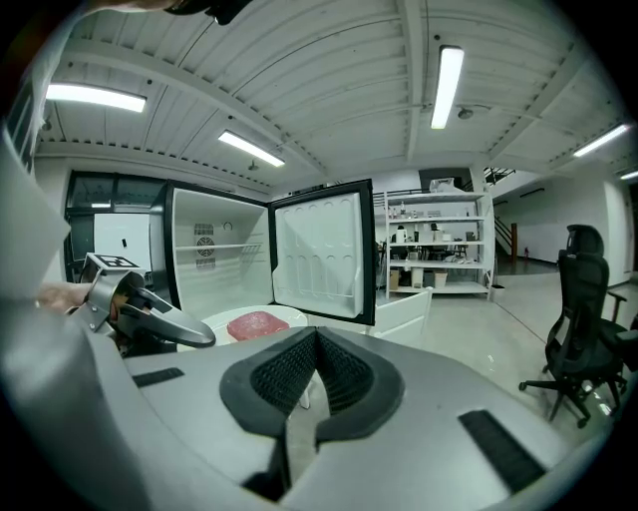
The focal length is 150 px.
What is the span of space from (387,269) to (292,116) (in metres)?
2.964

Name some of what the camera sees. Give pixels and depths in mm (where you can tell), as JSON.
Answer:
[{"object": "plate", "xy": [213, 322]}, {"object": "food", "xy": [256, 324], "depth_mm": 172}]

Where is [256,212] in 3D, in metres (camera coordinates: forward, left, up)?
(0.623, 0.266, 0.189)

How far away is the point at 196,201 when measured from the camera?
1.296 feet

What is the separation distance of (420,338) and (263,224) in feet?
3.130

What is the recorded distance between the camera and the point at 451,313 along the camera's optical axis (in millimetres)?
1657

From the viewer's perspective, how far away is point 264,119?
1689 millimetres

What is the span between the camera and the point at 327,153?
278.6 centimetres

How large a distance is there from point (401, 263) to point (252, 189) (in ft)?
13.753

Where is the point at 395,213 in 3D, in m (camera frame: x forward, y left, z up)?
(2.681, -1.517, 0.818)

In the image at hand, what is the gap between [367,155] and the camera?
9.270 feet

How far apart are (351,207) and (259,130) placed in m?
2.301

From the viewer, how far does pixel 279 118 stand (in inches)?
67.74

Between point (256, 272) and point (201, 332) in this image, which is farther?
point (256, 272)

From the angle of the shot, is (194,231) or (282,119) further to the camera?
(282,119)

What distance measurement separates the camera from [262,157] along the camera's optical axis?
220.3 centimetres

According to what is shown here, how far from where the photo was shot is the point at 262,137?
2066mm

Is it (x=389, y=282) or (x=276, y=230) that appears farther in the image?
(x=389, y=282)
